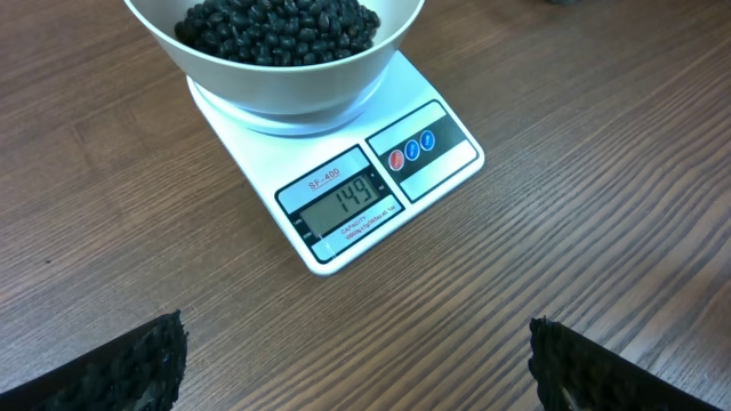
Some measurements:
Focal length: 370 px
Operator: Forward gap along the tool axis between gripper tips and the bowl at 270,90 (metres)?
Robot: 0.121 m.
Operator: How far the fingers are from the display at 336,207 (metres)?
Robot: 0.149 m.
Operator: Check whether the end effector's approach axis comes within 0.04 m of the scale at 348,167.
Robot: Yes.
